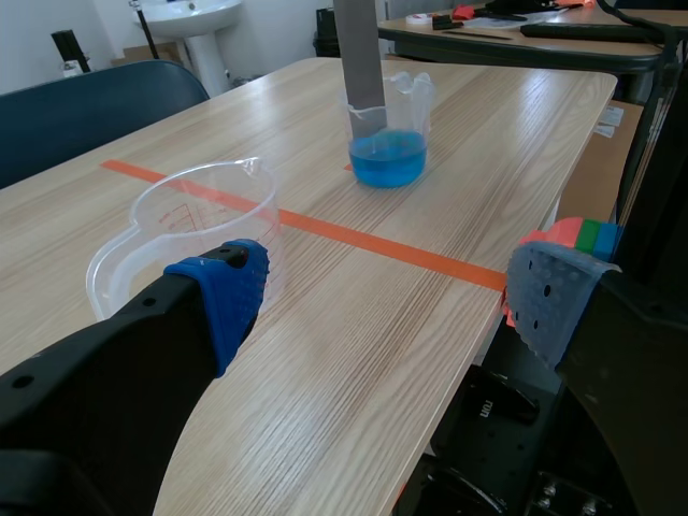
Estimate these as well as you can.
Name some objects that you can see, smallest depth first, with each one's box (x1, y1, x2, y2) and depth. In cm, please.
clear plastic measuring cup: [86, 158, 284, 320], 30.3 cm
orange tape strip: [101, 160, 505, 291], 31.1 cm
gray metal bar: [333, 0, 386, 138], 34.6 cm
clear plastic measuring cup: [346, 72, 435, 187], 38.9 cm
dark blue chair: [0, 60, 209, 188], 63.8 cm
cardboard box: [556, 101, 643, 221], 80.9 cm
white tape roll: [405, 13, 432, 25], 99.0 cm
cardboard box: [111, 42, 184, 67], 239.2 cm

